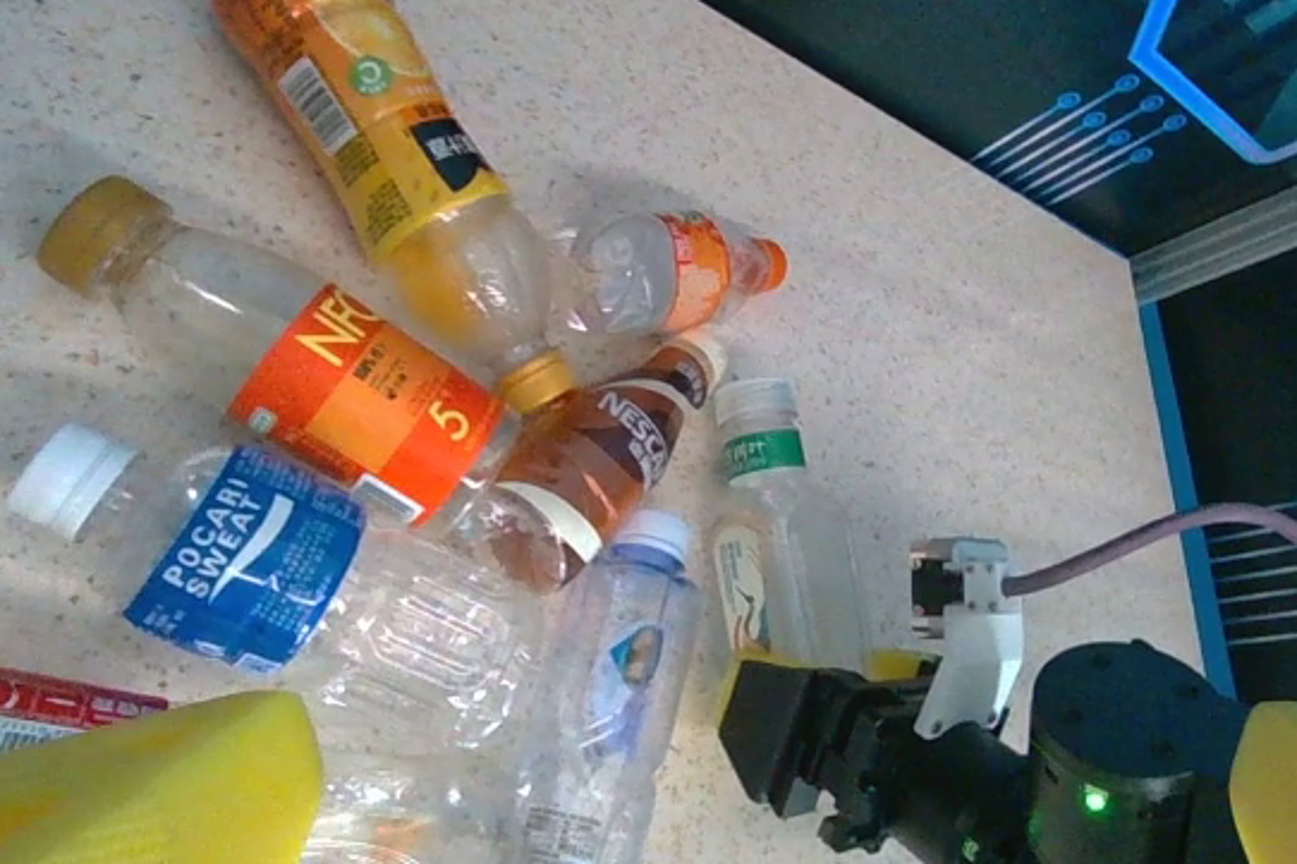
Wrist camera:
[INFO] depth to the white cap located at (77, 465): 0.265 m
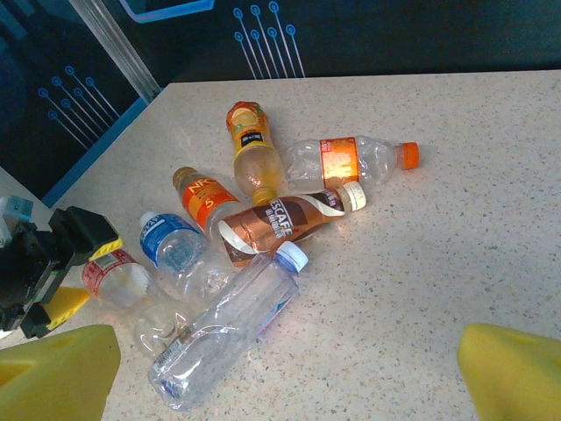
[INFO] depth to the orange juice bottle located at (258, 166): 0.423 m
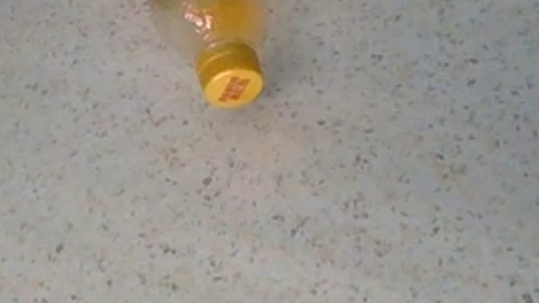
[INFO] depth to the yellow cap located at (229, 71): 0.366 m
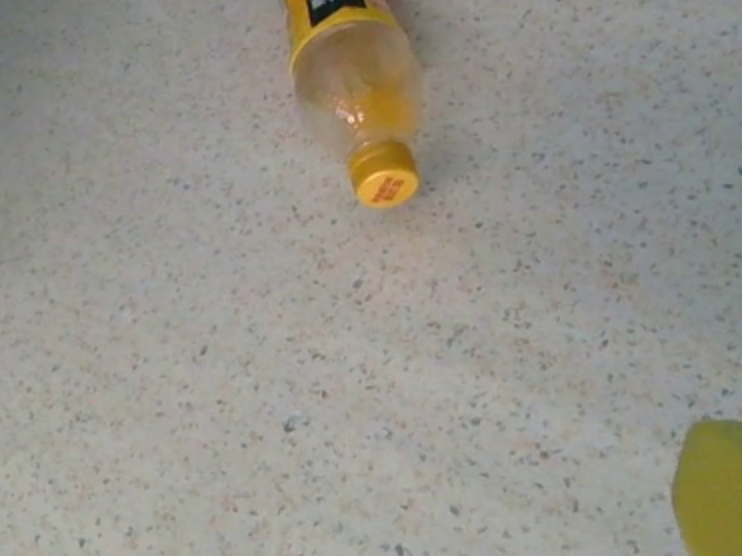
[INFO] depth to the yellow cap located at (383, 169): 0.345 m
